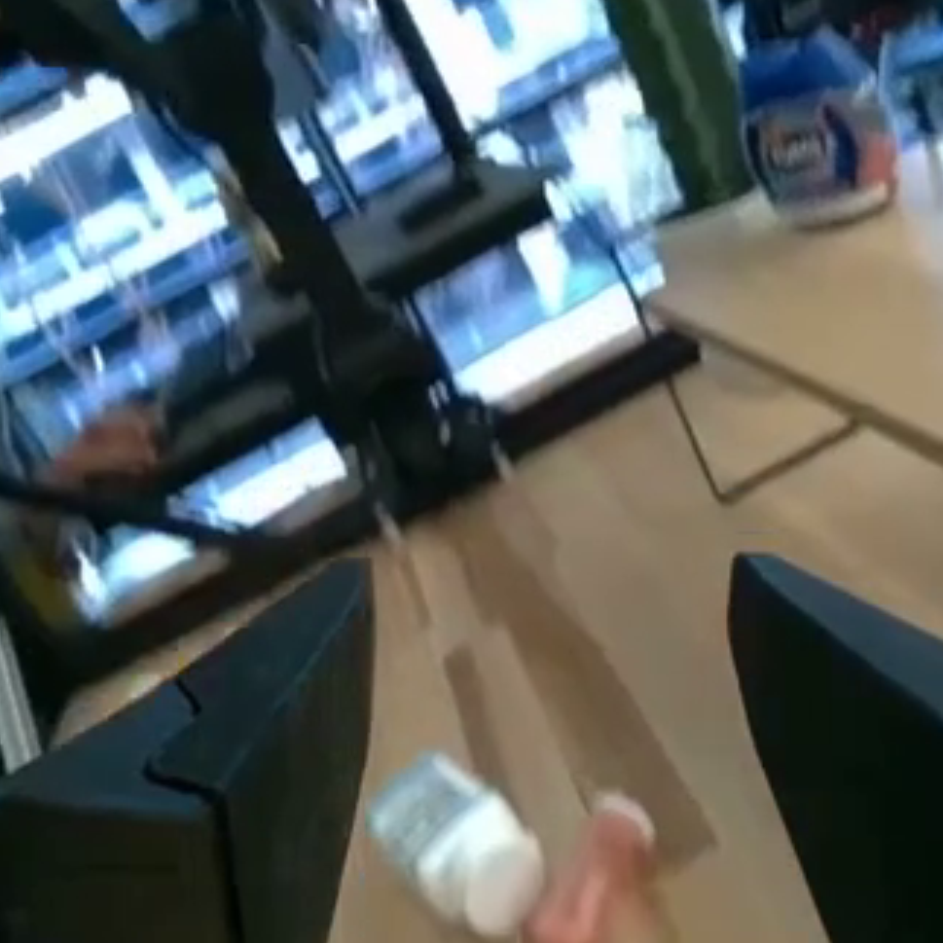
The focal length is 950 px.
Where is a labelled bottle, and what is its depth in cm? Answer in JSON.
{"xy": [453, 839], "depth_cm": 39.0}
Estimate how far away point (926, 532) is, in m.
0.487
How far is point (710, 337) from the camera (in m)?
0.446
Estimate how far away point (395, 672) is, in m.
0.600
